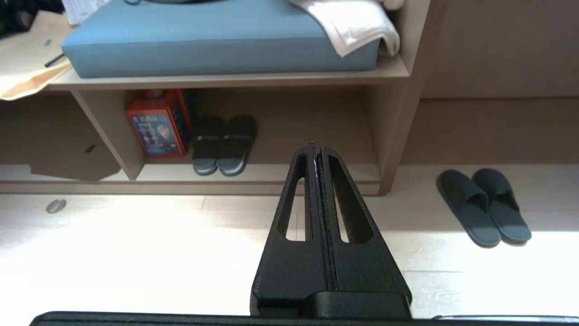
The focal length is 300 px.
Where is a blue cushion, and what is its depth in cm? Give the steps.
Pixel: (222, 36)
Opposite edges: (66, 39), (325, 34)
Size in the image = sqrt((325 - 66)^2 + (39 - 34)^2) = 259 px
Actual size ≈ 58.3 cm
Distance from the camera = focal length * actual size / size in the image = 300 * 58.3 / 259 = 67.5 cm
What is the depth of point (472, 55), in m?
1.129
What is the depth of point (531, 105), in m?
1.211
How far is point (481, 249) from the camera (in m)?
0.812
